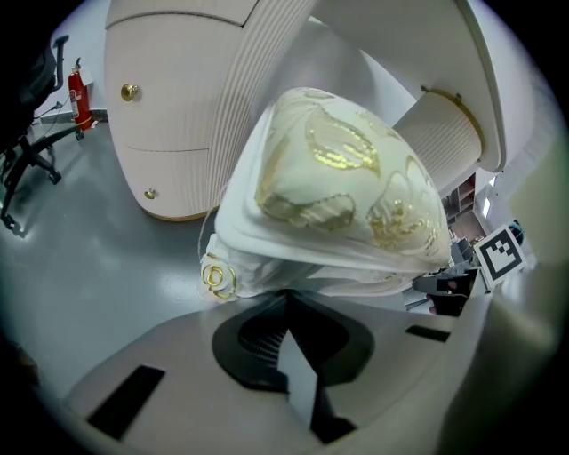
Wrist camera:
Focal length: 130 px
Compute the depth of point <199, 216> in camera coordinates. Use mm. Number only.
383
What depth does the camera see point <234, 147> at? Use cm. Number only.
27.2
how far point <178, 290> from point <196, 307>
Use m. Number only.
0.065
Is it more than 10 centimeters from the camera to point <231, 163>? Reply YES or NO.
YES
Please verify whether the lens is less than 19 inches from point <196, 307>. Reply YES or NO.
YES
